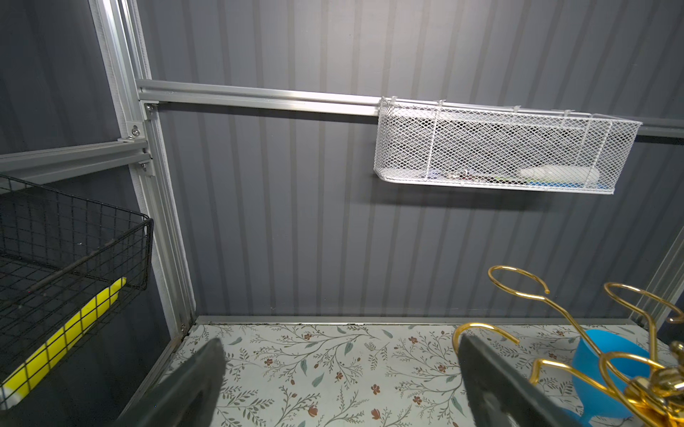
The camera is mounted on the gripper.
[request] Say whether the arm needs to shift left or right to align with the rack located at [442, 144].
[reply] right
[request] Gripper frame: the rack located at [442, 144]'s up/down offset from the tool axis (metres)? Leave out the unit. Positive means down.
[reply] -0.012
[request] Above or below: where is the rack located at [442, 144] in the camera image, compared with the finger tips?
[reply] above
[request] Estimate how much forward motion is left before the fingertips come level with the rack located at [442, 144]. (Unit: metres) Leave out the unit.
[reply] 0.309
